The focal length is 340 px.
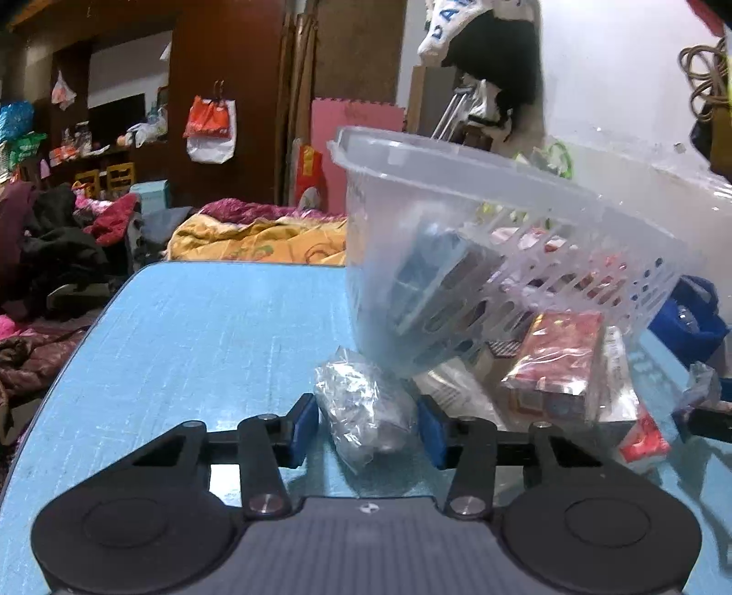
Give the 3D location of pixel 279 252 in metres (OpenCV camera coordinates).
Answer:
(-0.231, -0.195, 0.880)

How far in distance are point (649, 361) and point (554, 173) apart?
35.28 inches

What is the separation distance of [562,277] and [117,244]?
94.0cm

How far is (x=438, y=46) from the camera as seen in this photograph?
82.8 centimetres

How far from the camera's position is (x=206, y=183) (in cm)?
201.8

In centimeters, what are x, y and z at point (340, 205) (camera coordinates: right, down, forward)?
(-21.0, -96.9, 263.3)

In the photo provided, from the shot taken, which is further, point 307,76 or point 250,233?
point 307,76

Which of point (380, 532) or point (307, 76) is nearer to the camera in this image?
point (380, 532)

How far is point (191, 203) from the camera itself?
81.45 inches

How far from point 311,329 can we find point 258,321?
38mm

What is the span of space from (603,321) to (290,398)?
6.78 inches

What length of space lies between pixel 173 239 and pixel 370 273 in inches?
43.18

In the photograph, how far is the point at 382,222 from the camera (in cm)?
15.1

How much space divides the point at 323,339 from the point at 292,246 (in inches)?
29.69

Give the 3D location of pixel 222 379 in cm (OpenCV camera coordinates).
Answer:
(-8.2, 3.1, 18.2)

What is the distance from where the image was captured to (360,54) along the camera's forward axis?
6.730 feet

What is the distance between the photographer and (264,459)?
78mm

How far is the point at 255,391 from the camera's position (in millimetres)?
179

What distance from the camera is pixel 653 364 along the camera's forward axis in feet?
0.860

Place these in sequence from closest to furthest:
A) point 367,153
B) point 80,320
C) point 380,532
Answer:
point 380,532
point 367,153
point 80,320

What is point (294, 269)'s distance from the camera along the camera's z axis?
0.300m

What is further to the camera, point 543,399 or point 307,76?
point 307,76

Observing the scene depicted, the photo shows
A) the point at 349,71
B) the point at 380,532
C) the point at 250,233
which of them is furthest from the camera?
the point at 349,71
